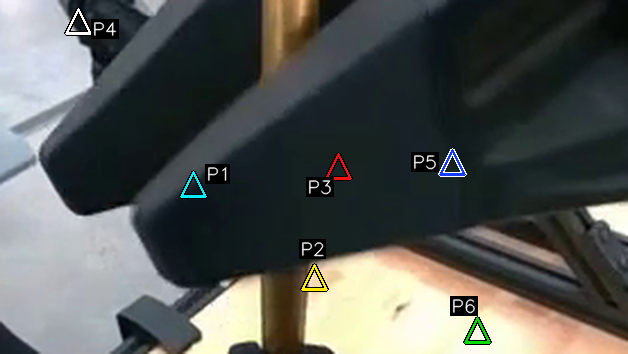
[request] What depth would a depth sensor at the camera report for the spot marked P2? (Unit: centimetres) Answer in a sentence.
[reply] The spot marked P2 has a depth from the camera of 51.4 centimetres.
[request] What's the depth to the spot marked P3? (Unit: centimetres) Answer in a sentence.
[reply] The distance from the camera to the spot marked P3 comes out to 7.2 centimetres.
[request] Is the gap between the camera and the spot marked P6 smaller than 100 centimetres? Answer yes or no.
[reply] yes
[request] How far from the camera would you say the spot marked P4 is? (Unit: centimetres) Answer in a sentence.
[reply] Along the camera's viewing axis, the spot marked P4 is 63.1 centimetres out.
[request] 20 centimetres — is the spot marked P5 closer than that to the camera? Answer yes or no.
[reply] yes
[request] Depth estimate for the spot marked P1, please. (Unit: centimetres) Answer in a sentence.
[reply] The range from the camera to the spot marked P1 is 7.0 centimetres.
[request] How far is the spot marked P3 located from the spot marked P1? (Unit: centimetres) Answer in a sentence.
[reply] The vector from the spot marked P3 to the spot marked P1 has a length of 1.4 centimetres.
